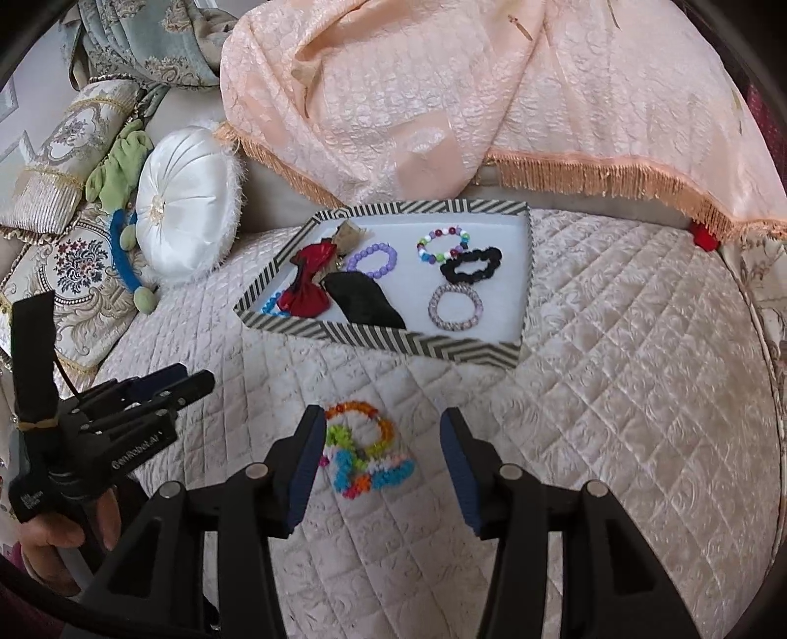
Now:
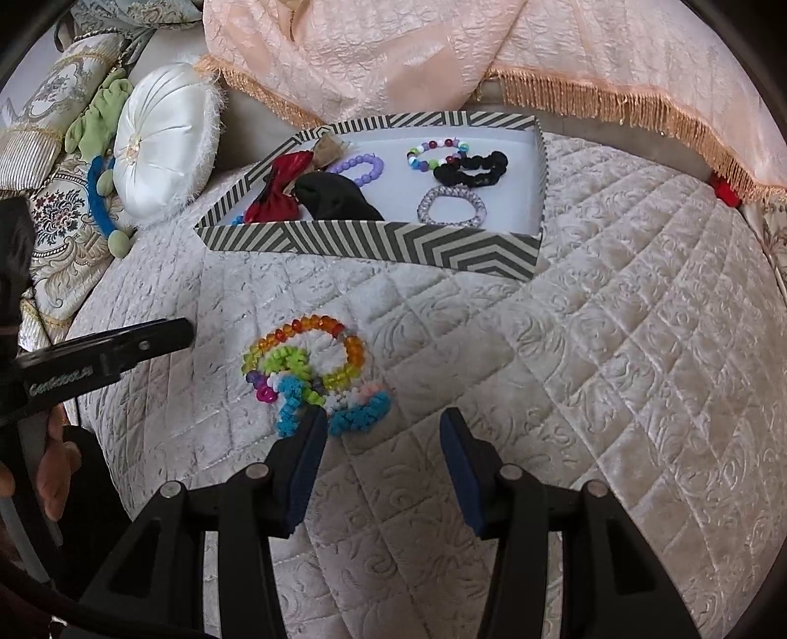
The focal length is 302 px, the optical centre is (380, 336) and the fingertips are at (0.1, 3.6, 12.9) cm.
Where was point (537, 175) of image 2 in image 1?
[525, 268]
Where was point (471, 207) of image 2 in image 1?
[471, 303]
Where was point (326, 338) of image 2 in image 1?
[363, 418]
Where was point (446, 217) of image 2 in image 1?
[451, 314]
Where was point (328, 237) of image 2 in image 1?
[359, 335]
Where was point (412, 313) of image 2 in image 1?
[427, 399]
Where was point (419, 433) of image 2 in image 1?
[434, 485]
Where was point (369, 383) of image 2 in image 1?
[398, 452]
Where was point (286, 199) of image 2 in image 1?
[316, 290]
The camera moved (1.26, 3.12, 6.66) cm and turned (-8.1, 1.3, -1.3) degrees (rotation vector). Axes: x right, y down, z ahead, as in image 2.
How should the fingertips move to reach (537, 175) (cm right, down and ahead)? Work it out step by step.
Match in image 1: (525, 268)
Lens distortion: too large to triangulate
Depth: about 20.7 cm
Right of the camera: about 13.5 cm
Down from the camera: about -13.9 cm
From the fingertips = (right, down, depth) - fingertips = (13.5, -13.9, 20.7) - (0.1, 3.6, 12.9) = (13.4, -17.5, 7.8) cm
Would the fingertips close on that exact spot? no
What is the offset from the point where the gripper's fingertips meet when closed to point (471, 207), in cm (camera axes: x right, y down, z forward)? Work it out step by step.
Match in image 1: (471, 303)
Lens distortion: too large to triangulate
Depth: about 21.3 cm
Right of the camera: about 7.1 cm
Down from the camera: about -10.0 cm
From the fingertips = (right, down, depth) - fingertips = (7.1, -10.0, 21.3) - (0.1, 3.6, 12.9) = (7.0, -13.6, 8.4) cm
Would the fingertips close on that exact spot? no
